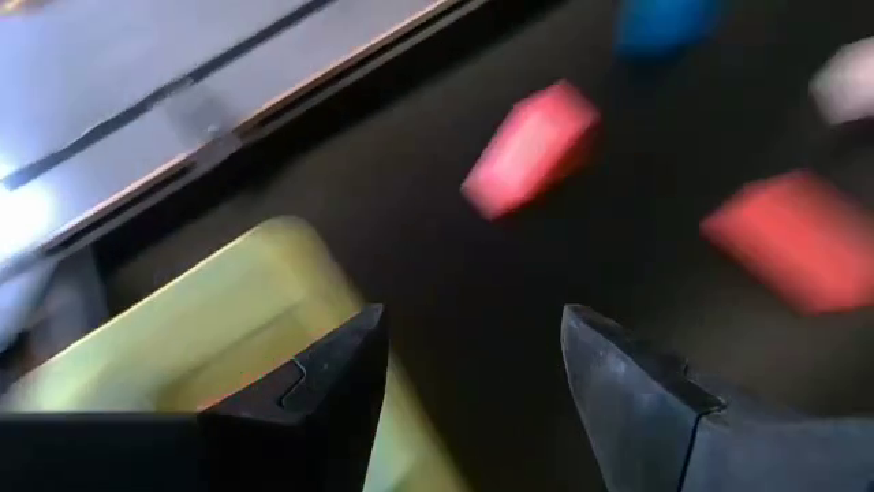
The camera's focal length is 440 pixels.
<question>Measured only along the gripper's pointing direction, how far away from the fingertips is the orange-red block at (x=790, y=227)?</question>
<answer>About 0.095 meters, forward only.</answer>
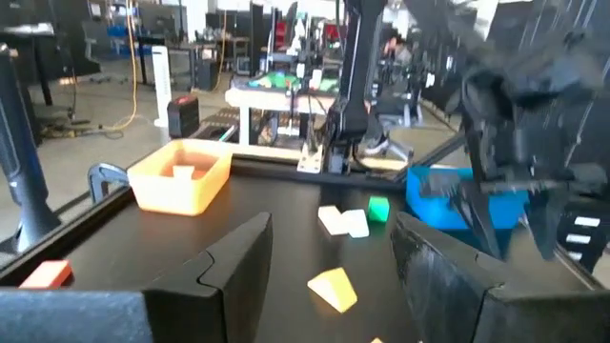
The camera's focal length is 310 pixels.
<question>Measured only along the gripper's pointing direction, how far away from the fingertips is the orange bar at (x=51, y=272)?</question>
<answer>About 0.192 meters, forward only.</answer>
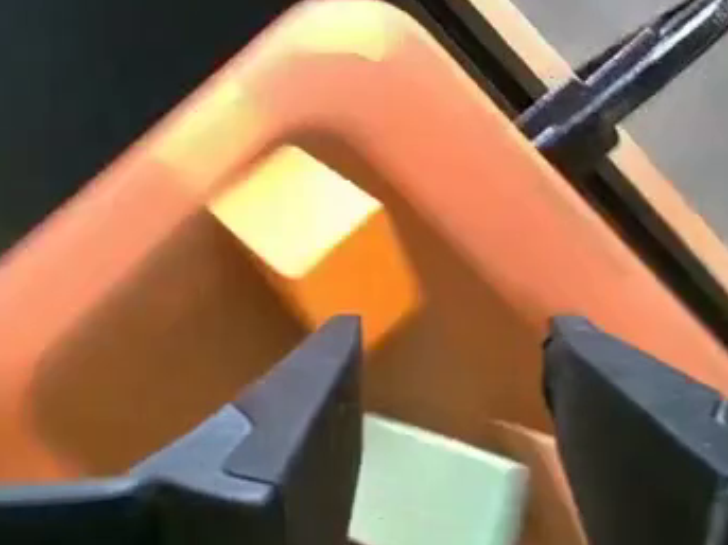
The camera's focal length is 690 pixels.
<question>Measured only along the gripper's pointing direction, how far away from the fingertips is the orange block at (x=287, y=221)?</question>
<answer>About 0.024 meters, forward only.</answer>
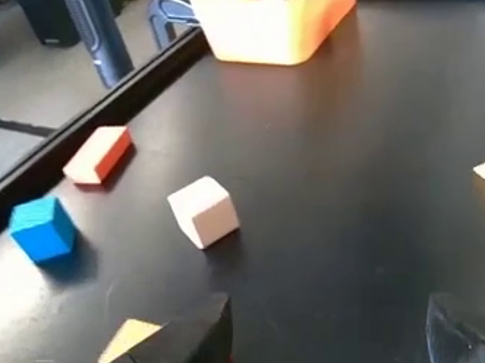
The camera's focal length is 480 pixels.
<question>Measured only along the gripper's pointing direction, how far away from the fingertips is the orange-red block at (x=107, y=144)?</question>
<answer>About 0.301 meters, forward only.</answer>
